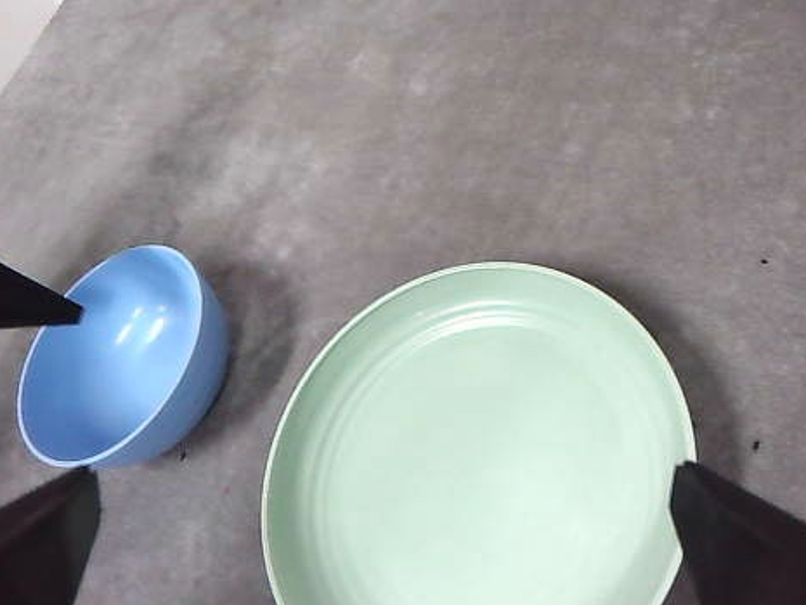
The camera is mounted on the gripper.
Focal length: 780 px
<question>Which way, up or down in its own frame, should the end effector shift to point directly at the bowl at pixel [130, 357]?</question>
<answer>down</answer>
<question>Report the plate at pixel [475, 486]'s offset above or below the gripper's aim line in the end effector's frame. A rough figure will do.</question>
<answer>down by 133 millimeters</answer>
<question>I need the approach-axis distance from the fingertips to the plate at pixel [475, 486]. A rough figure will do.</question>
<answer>193 millimeters</answer>
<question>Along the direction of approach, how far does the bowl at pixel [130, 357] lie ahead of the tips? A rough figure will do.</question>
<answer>348 millimeters</answer>
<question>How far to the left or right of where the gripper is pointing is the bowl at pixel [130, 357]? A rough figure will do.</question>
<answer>left by 162 millimeters</answer>
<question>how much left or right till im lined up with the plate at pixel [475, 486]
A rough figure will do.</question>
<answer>right by 40 millimeters</answer>
